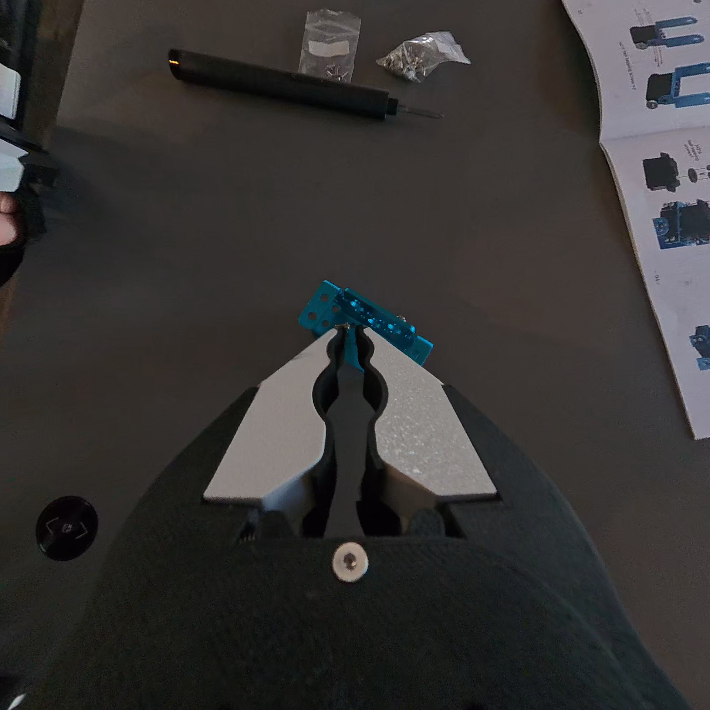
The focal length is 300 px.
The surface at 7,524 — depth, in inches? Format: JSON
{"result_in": 6.8}
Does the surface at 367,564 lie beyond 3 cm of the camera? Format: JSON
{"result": true}
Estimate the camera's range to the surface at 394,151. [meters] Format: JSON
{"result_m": 0.212}
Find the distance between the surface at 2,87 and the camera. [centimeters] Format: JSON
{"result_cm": 18.3}
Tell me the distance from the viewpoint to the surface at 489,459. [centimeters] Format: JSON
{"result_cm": 7.2}
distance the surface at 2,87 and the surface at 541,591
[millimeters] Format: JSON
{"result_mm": 346}
